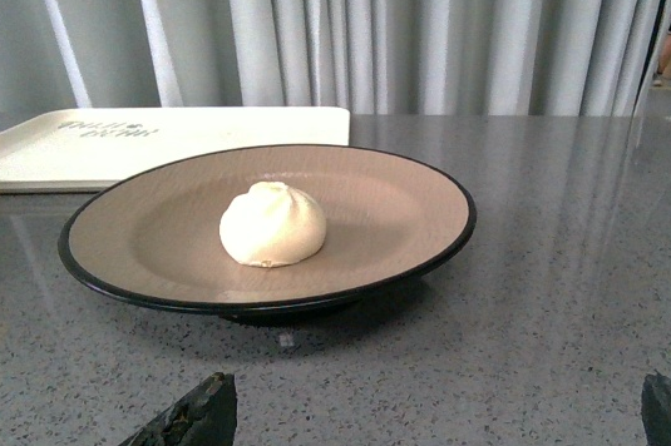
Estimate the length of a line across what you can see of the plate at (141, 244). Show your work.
Physical size ≈ 20.9 cm
Opposite edges: (59, 247), (475, 215)
Apparent size = √((475 - 59)² + (247 - 215)²) = 417 px
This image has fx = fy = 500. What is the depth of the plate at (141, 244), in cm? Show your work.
Depth = focal length · physical size / apparent size = 500 · 20.9 / 417 = 25.1 cm
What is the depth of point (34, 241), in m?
0.35
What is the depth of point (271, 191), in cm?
26.6
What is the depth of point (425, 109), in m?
0.71
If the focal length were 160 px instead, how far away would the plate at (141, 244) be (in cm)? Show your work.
Depth = focal length · physical size / apparent size = 160 · 20.9 / 417 = 8.0 cm
